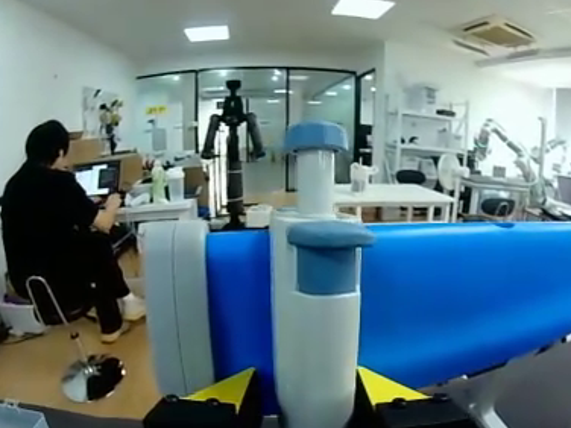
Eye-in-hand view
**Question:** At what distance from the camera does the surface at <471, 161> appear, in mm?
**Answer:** Roughly 4298 millimeters from the viewpoint.

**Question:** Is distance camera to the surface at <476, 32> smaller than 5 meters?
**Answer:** Yes.

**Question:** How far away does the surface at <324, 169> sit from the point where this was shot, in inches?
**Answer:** Maybe 3.5 inches.

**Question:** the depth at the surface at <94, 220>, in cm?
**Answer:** Roughly 118.1 centimeters.

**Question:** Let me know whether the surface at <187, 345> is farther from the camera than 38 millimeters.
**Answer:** Yes.

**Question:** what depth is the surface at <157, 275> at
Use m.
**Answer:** That's 0.099 meters.

